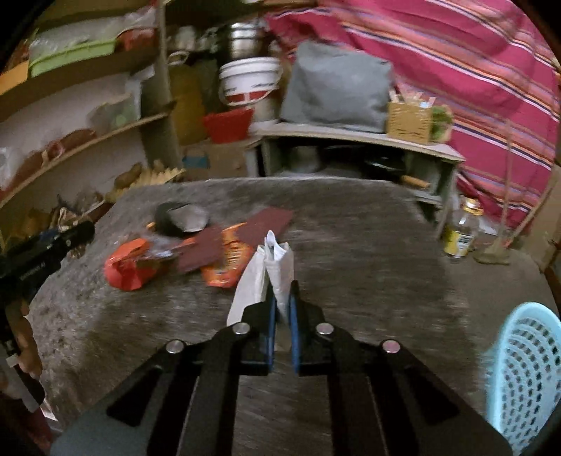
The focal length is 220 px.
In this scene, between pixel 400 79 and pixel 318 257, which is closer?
pixel 318 257

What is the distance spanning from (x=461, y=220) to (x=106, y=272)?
1215 mm

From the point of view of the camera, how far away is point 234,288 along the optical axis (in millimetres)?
235

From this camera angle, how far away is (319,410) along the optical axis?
0.122 metres

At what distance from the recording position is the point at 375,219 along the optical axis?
1.040 feet

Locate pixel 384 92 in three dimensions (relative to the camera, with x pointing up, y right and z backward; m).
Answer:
(0.479, 0.358, -0.576)

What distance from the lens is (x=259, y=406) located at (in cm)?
12.8

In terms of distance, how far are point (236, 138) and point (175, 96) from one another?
1.123ft

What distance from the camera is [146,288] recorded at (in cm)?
23.9

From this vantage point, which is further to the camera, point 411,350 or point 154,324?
point 154,324

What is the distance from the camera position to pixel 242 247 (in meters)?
0.291

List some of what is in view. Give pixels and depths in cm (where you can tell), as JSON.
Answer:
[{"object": "bottle", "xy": [461, 233], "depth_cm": 75.9}, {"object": "folded white paper", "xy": [270, 277]}, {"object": "light blue perforated basket", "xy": [522, 371]}, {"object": "red wrapper", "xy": [128, 265], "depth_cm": 21.2}]

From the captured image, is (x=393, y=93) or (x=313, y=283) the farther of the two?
(x=393, y=93)

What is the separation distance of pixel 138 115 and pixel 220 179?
1.831 feet

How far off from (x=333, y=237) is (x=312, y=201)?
0.357 ft

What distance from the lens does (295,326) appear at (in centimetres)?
7.8

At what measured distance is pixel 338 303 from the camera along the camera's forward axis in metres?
0.207

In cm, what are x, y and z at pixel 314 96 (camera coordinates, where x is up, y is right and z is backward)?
(52.0, 12.9, -71.7)
